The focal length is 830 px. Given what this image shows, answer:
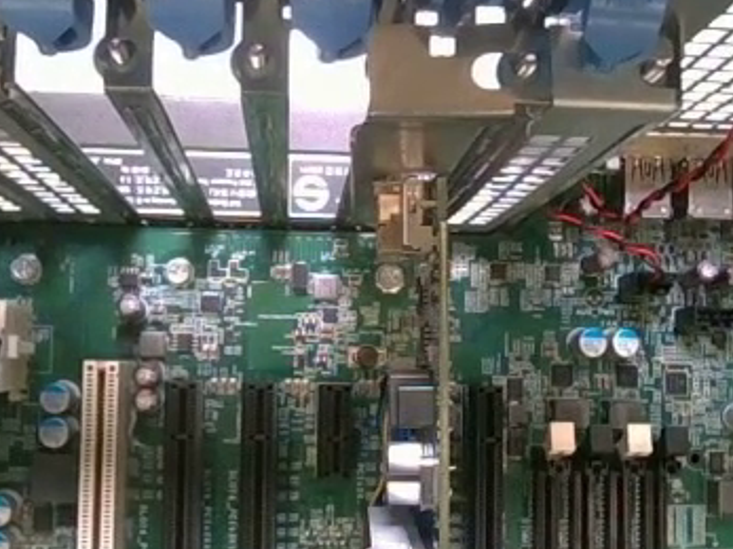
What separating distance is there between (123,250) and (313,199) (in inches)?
2.47

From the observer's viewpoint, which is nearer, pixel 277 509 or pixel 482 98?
pixel 482 98

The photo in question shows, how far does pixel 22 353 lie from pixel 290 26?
13.5 centimetres

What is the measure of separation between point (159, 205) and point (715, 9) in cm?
13.5

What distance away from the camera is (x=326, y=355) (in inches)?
9.11

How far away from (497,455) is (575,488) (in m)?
0.024

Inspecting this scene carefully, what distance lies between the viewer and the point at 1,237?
8.92 inches

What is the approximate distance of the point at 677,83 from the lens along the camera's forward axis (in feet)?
0.435

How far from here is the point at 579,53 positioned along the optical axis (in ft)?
0.420

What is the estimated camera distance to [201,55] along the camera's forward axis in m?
0.121

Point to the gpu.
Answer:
(406, 440)

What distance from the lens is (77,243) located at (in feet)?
0.751

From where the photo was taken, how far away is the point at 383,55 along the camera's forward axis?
0.127 m

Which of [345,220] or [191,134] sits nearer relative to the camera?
[191,134]

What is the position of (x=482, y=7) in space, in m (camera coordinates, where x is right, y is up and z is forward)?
(0.018, 0.041, 0.129)

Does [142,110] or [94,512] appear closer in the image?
[142,110]

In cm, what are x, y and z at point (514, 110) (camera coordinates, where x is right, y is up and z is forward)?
(2.3, 2.5, 13.2)

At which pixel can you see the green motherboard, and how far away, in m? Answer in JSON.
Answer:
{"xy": [277, 332], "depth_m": 0.231}

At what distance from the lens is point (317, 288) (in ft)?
0.766
